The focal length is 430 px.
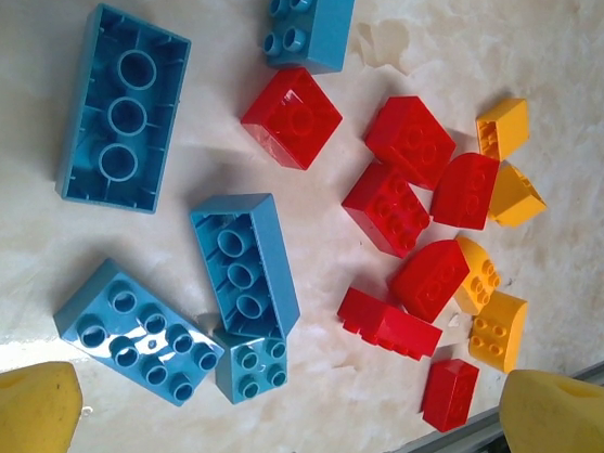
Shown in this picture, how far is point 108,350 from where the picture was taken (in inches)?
6.26

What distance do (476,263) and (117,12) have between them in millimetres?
268

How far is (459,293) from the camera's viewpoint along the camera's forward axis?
316 millimetres

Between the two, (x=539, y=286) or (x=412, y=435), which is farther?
(x=539, y=286)

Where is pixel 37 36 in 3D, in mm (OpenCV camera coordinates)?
(-90, -65, 142)

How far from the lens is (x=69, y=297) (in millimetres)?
165

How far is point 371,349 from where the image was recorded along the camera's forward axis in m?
0.285

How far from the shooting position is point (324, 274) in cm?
24.5

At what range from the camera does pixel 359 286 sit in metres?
0.265

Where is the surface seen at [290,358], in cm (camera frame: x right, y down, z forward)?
(-0.7, 7.5, 24.2)

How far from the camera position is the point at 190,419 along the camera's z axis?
8.30 inches

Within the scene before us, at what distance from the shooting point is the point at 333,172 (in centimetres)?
23.3

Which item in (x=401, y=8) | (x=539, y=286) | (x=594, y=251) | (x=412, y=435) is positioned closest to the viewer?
(x=401, y=8)

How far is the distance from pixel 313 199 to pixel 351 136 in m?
0.042

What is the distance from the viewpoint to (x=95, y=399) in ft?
0.589

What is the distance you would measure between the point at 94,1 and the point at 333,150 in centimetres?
12.7

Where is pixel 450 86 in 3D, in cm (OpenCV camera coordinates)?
(9.5, -9.0, 27.6)

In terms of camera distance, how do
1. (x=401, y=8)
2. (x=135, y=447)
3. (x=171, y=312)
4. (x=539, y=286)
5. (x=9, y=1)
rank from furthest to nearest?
1. (x=539, y=286)
2. (x=401, y=8)
3. (x=135, y=447)
4. (x=171, y=312)
5. (x=9, y=1)

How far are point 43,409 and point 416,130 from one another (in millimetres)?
210

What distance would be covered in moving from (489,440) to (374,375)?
22.4 cm

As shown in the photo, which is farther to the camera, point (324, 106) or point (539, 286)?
point (539, 286)

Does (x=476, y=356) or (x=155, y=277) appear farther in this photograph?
(x=476, y=356)
